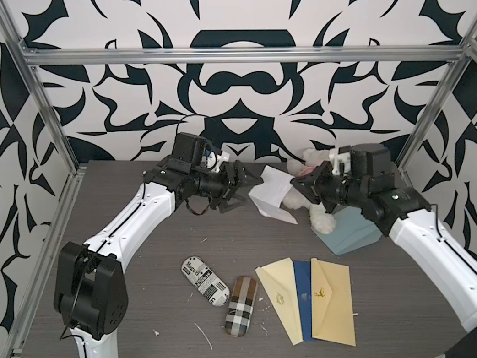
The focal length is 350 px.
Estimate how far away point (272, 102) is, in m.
1.081
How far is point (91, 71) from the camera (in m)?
0.991
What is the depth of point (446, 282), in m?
0.485
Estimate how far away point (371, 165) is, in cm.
59.7
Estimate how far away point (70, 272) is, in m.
0.492
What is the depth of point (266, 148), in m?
1.222
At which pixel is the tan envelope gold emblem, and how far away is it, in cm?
(332, 311), 88.4 cm
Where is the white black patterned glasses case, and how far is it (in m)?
(199, 274), 0.923 m
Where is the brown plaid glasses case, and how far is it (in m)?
(239, 311), 0.861 m
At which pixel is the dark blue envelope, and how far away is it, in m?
(303, 269), 0.957 m
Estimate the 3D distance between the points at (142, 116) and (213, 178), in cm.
49.9
